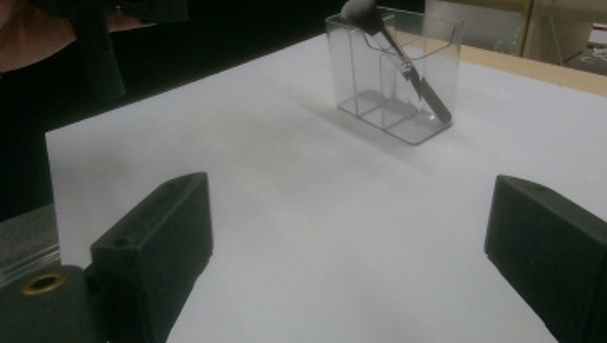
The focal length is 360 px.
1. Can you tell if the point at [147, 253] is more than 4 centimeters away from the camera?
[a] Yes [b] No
[a] Yes
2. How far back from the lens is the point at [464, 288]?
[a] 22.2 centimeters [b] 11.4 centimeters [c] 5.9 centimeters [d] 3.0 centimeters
[a] 22.2 centimeters
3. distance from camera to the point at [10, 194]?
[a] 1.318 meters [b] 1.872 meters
[a] 1.318 meters
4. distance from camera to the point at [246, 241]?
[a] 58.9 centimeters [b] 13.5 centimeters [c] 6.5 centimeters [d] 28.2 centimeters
[d] 28.2 centimeters
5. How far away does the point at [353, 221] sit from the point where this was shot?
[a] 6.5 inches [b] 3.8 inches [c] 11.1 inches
[c] 11.1 inches
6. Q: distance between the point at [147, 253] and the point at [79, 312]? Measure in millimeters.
15 millimeters
